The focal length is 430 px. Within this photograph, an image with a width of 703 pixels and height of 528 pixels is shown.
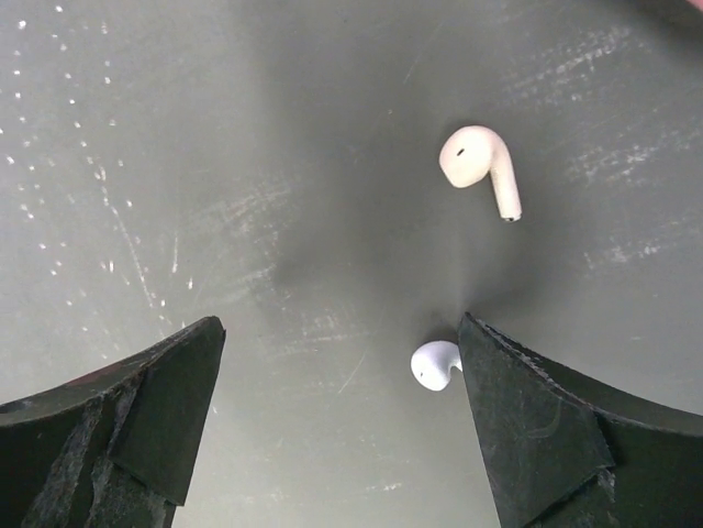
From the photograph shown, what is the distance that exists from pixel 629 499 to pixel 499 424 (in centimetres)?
4.9

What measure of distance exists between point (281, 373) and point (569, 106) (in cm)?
14.2

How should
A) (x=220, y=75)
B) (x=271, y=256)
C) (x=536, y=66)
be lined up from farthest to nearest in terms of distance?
(x=271, y=256) → (x=220, y=75) → (x=536, y=66)

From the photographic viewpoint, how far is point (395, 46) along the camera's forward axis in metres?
0.125

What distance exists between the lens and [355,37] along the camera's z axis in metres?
0.127

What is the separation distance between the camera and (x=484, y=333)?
0.124 metres

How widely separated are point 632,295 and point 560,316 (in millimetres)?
21

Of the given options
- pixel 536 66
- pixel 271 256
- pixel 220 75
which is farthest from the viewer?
pixel 271 256

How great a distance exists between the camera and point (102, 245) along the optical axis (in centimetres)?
18.4

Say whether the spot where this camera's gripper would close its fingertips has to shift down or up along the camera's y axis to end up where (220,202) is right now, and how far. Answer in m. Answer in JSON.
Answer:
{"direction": "up", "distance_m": 0.044}

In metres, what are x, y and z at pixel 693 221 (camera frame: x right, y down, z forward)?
(0.097, -0.013, 0.120)

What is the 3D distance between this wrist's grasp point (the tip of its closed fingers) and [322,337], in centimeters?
2.3

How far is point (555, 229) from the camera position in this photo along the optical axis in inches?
5.17

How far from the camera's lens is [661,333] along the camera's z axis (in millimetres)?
134

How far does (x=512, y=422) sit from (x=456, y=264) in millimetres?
56

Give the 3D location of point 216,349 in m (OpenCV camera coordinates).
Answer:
(-0.044, 0.027, 0.142)

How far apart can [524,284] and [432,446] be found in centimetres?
7.9

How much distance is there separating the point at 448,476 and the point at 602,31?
165mm

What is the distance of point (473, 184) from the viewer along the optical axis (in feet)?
0.437

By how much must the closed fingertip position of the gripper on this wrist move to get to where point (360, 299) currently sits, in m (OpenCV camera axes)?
(0.007, -0.008, 0.010)

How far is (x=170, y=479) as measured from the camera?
105 mm

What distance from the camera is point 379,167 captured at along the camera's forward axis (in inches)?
5.48

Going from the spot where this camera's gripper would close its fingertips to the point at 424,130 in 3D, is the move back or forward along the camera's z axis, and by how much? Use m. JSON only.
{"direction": "back", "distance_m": 0.018}

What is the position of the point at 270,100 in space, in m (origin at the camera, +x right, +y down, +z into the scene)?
(-0.027, -0.055, 0.141)

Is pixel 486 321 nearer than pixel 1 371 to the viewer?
Yes

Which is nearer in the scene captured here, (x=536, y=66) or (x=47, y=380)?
(x=536, y=66)

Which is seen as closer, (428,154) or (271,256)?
(428,154)
